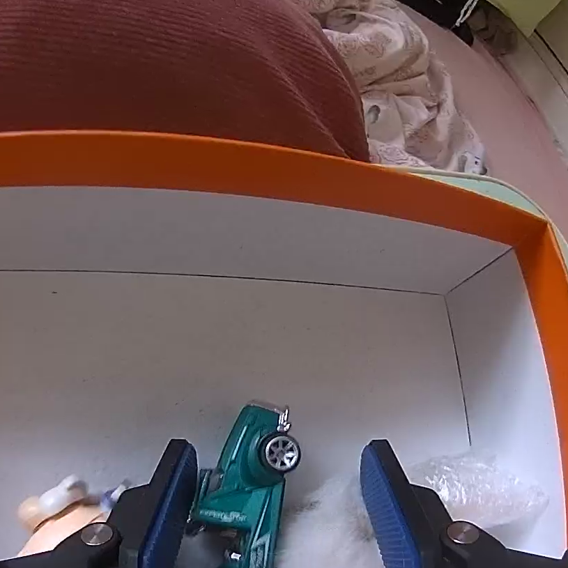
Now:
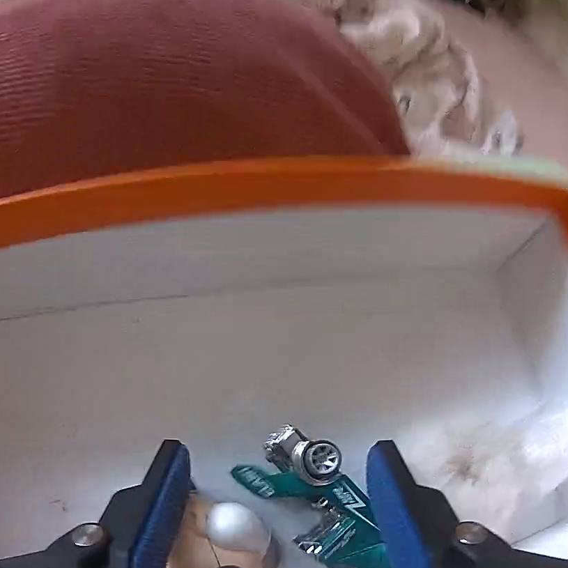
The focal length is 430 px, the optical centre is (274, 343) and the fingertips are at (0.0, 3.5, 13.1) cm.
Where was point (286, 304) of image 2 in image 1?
[226, 301]
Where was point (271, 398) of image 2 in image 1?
[203, 395]
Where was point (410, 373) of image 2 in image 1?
[348, 390]
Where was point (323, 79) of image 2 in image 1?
[300, 75]
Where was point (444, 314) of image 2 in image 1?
[392, 333]
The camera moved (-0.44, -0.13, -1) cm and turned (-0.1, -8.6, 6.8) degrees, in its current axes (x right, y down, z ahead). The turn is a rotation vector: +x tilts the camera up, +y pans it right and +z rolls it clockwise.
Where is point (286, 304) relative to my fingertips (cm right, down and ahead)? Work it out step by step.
Same point in image 1: (226, 301)
Lens distortion: small
With the camera's turn undone = (226, 301) rotated by (0.1, 8.6, -6.8) degrees = (286, 303)
Parallax in y = 303 - 304 = -1 px, too small to triangulate
Depth by eye ≈ 15.6 cm
Right of the camera = (x - centre x) × depth / focal length = (286 - 274) × 15.6 / 430 = 0.4 cm
Down from the camera = (y - centre y) × depth / focal length = (304 - 343) × 15.6 / 430 = -1.4 cm
From the fingertips = (right, down, depth) - fingertips = (0.4, -1.4, 15.6) - (0.0, 3.5, 13.1) = (0.4, -4.9, 2.5) cm
Between the fingers? no
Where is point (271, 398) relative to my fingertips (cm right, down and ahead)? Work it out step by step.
Same point in image 1: (203, 395)
Lens distortion: too large to triangulate
Depth by eye ≈ 14.5 cm
Right of the camera = (x - centre x) × depth / focal length = (271 - 274) × 14.5 / 430 = -0.1 cm
Down from the camera = (y - centre y) × depth / focal length = (398 - 343) × 14.5 / 430 = 1.9 cm
From the fingertips = (right, down, depth) - fingertips = (-0.1, 1.9, 14.5) - (0.0, 3.5, 13.1) = (-0.1, -1.6, 1.4) cm
Between the fingers? no
